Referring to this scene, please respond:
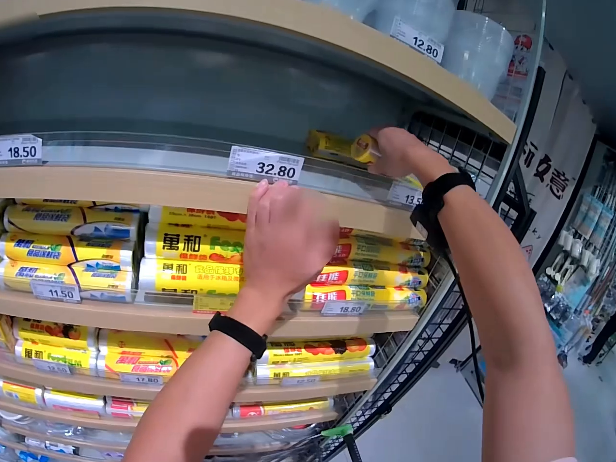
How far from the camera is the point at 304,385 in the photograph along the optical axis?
613 mm

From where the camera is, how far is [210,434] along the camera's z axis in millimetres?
240

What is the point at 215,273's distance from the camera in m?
0.426

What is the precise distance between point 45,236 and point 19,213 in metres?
0.074

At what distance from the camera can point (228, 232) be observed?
1.420 feet

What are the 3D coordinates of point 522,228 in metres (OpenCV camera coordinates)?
(0.503, -0.022, 0.569)

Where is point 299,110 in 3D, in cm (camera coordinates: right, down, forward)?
(-1.6, -28.7, 67.2)

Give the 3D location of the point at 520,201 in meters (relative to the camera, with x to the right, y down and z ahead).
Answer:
(0.468, -0.078, 0.535)

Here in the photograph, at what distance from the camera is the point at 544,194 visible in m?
1.437

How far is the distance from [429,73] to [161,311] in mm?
587

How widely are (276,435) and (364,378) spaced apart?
43.4 centimetres

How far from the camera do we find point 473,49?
41.3 cm

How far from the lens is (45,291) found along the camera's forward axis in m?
0.329

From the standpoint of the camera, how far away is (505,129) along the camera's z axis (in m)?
0.445

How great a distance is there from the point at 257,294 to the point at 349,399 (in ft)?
2.301

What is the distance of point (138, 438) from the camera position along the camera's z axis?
0.659 feet
